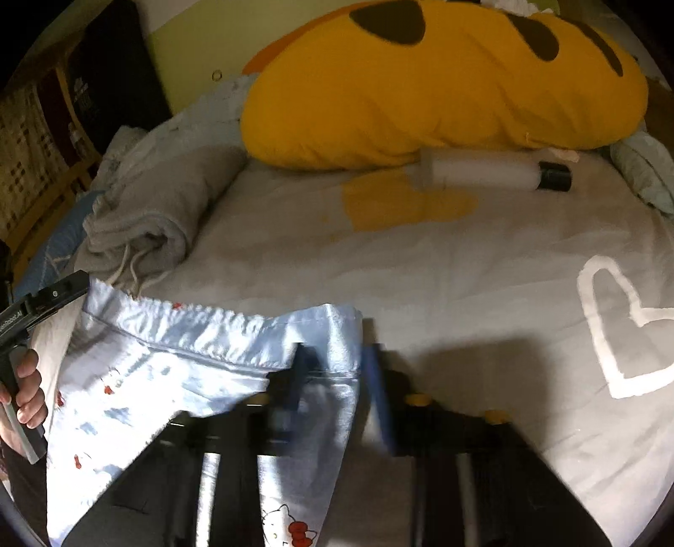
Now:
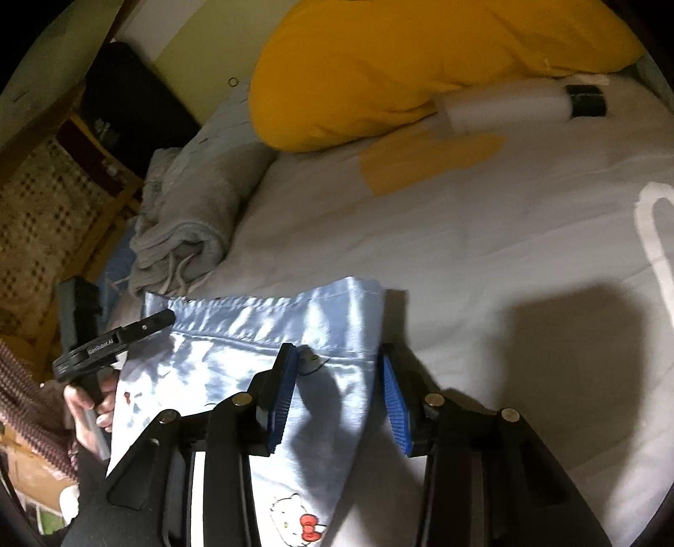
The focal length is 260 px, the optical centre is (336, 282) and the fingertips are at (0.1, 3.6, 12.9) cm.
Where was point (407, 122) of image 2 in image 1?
[390, 164]
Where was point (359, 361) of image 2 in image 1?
[344, 380]
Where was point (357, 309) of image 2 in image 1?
[337, 334]
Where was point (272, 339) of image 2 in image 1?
[247, 359]
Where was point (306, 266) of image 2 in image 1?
[285, 286]
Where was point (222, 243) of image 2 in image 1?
[186, 244]
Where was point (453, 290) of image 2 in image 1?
[424, 327]
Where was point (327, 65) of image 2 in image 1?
[340, 95]
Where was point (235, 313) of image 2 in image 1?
[200, 328]
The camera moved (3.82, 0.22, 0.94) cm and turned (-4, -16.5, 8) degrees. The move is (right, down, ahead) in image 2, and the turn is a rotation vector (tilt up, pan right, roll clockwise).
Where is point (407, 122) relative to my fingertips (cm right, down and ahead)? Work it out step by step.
Match in image 1: (390, 164)
Lens distortion: too large to triangulate
Estimated depth ≈ 21.0 cm
Right of the camera ≈ 6.9 cm
Down from the camera ≈ -15.6 cm
Offset = (right, down, depth) − fingertips = (6.9, -15.6, 21.0) − (0.1, 3.6, 12.9) = (6.8, -19.2, 8.1) cm
Between the fingers? no
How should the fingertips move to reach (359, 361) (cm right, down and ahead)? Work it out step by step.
Match in image 1: (344, 380)
Lens distortion: small
With the camera's turn undone = (344, 380) rotated by (4, 16.5, -8) degrees = (434, 357)
Shift in x = 434 − 359 = 75 px
Pixels from centre = 434 − 336 = 98 px
Depth = (focal length × move right − pixels from centre × move ahead) ÷ shift = (260 × 3.82 − 98 × 0.94) ÷ 75 = (993.2 − 92.12) ÷ 75 = 901.08 ÷ 75 = 12.0 cm
Right of the camera ≈ 1.1 cm
Down from the camera ≈ 3.8 cm
Offset = (right, down, depth) − fingertips = (1.1, 3.8, 12.0) − (0.1, 3.6, 12.9) = (1.0, 0.2, -0.9) cm
Between the fingers? yes
